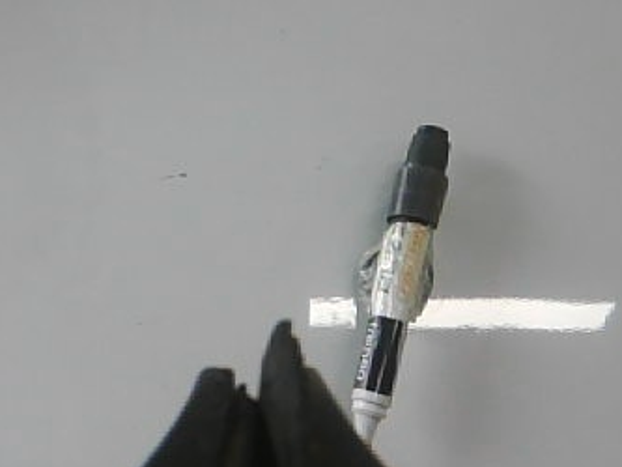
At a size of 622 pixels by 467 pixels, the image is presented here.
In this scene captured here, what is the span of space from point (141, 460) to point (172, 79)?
0.511 ft

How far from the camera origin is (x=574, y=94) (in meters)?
0.393

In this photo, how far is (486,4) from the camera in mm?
397

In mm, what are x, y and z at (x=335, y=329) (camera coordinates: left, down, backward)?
(-10, 39, -369)

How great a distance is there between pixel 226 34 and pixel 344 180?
0.080m

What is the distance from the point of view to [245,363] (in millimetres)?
365

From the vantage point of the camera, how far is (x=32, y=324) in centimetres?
36.1

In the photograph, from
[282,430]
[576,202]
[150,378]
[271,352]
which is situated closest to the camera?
[282,430]

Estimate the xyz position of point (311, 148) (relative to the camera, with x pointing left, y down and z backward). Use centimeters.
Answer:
(0.0, -3.5, -38.1)

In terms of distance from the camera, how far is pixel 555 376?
1.220 feet

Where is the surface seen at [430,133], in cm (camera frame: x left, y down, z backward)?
(-4.7, -3.9, -36.3)

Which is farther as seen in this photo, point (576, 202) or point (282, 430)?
point (576, 202)

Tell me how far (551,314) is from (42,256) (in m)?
0.207

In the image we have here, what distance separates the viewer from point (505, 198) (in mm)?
383

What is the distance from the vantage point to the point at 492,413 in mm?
368

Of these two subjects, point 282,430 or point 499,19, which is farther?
point 499,19

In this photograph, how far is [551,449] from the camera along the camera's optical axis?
36.7 centimetres

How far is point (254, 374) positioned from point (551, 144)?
0.156 metres

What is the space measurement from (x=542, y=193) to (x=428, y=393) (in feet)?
0.312

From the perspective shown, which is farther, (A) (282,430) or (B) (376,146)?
(B) (376,146)

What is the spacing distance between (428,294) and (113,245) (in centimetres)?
12.9

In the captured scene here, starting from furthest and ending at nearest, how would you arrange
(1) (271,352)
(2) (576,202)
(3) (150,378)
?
(2) (576,202)
(3) (150,378)
(1) (271,352)

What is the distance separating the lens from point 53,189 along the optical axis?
0.371m
